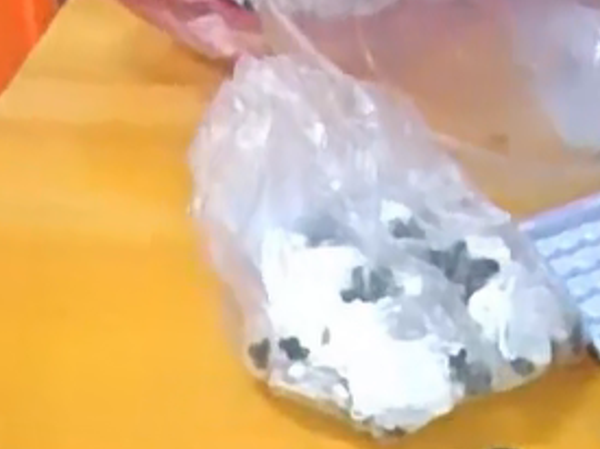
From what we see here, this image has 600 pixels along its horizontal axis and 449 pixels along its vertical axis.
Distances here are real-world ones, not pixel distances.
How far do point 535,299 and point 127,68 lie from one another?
1.117ft

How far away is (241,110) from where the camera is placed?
1.620ft

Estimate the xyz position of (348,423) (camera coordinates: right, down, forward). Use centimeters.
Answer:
(1.6, 6.6, 41.4)

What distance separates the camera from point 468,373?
0.415m

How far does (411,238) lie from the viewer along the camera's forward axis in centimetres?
45.0

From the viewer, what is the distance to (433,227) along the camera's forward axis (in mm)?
449

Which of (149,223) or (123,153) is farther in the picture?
(123,153)

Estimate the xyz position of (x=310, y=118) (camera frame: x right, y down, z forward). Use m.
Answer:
(0.005, -0.042, 0.498)

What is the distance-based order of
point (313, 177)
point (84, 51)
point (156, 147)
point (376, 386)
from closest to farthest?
1. point (376, 386)
2. point (313, 177)
3. point (156, 147)
4. point (84, 51)

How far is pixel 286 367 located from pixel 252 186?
3.21 inches

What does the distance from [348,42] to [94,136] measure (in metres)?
0.138

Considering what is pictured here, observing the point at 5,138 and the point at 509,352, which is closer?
the point at 509,352

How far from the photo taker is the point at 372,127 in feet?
1.601

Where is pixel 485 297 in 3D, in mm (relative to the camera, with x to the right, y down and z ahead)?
(65, 26, 433)

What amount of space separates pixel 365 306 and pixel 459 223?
56 millimetres

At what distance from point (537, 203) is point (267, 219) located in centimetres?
14.2

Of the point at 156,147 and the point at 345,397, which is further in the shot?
the point at 156,147

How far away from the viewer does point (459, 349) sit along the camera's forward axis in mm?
414

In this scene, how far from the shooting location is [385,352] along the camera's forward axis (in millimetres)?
414

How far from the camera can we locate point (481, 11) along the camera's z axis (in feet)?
2.122

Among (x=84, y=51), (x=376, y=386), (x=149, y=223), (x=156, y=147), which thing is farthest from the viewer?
(x=84, y=51)

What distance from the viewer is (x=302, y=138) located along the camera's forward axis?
499mm

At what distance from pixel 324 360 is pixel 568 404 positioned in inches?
3.54
